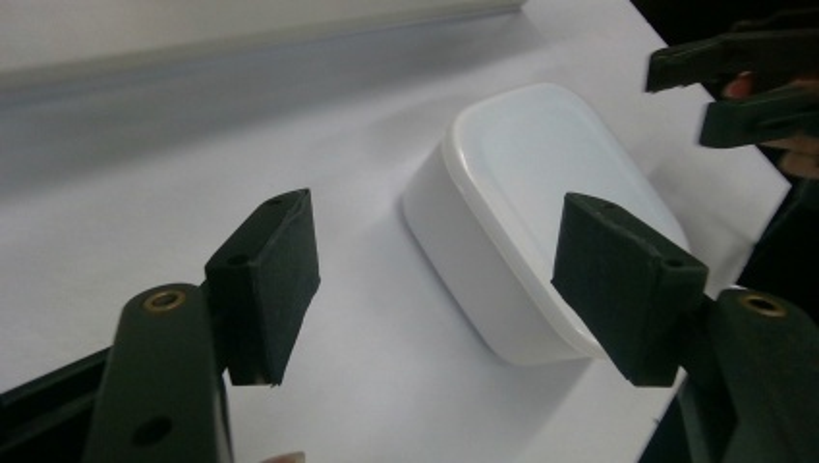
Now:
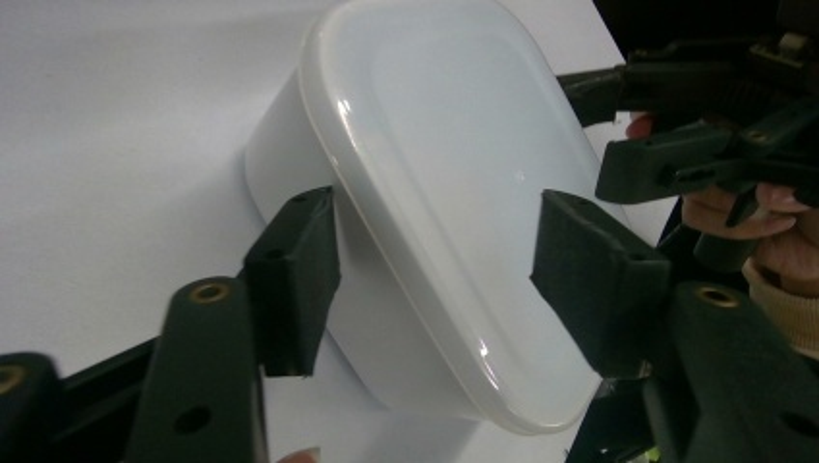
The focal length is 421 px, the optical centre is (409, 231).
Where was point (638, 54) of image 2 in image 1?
moved
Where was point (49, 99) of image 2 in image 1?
[303, 179]
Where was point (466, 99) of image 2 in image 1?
[539, 151]
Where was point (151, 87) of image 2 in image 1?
[347, 165]
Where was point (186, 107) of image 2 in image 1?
[365, 174]
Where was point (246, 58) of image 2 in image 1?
[393, 140]
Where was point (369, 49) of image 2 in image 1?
[479, 132]
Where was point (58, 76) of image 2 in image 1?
[306, 166]
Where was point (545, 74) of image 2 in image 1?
[599, 123]
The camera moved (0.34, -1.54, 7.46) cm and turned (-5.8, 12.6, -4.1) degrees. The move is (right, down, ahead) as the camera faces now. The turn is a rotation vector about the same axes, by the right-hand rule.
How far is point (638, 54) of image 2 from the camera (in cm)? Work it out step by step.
In image 1: it moved, so can't triangulate
Estimated depth ≈ 20.2 cm
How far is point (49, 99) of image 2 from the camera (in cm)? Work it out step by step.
In image 1: (303, 179)
Lens distortion: small
With the camera's turn undone = (303, 179) rotated by (5.8, -12.6, 4.1) degrees = (200, 117)
Shift in x = 200 − 49 = 151 px
Pixels from centre = 200 − 409 = -209 px
Depth = (focal length × move right − pixels from centre × move ahead) / shift = (421 × 0.34 − (-209) × 7.46) / 151 = (143.14 − (-1559.14)) / 151 = 1702.28 / 151 = 11.3 cm
